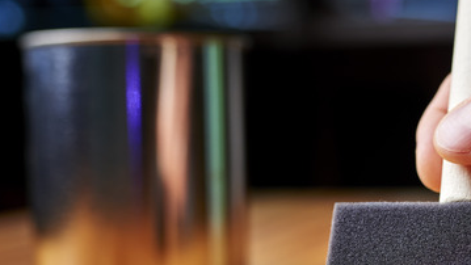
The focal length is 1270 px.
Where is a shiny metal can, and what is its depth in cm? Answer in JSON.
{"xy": [135, 165], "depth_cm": 53.3}
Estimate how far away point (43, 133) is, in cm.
54.7
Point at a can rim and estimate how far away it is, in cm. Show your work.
Position in the image: (120, 36)
Opposite edges: (20, 38), (245, 38)
Apparent size = 245 - 20 = 225 px
Actual size: about 9.4 cm
Depth = focal length * actual size / apparent size = 1270 * 9.4 / 225 = 53.1 cm
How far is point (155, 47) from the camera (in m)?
0.532
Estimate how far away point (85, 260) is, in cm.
54.1
